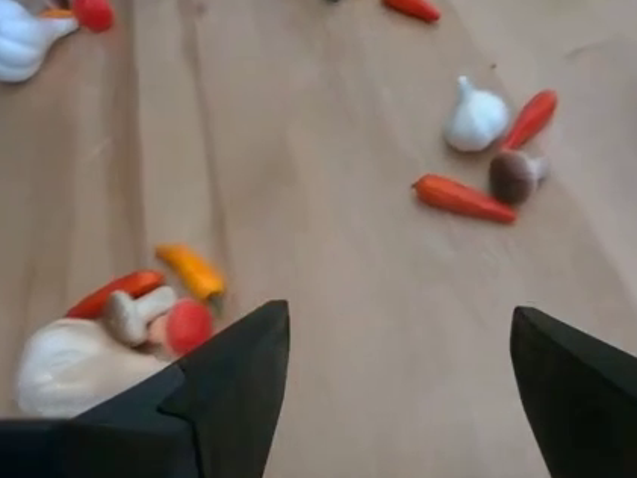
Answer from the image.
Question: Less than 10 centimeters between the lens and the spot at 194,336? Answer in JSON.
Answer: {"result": false}

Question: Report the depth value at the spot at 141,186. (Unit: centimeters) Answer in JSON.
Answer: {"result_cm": 31.5}

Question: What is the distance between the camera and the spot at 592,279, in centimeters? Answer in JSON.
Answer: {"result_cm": 22.9}

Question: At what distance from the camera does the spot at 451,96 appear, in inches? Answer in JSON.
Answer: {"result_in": 12.0}

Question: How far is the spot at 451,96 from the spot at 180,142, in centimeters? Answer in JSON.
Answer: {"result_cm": 17.7}

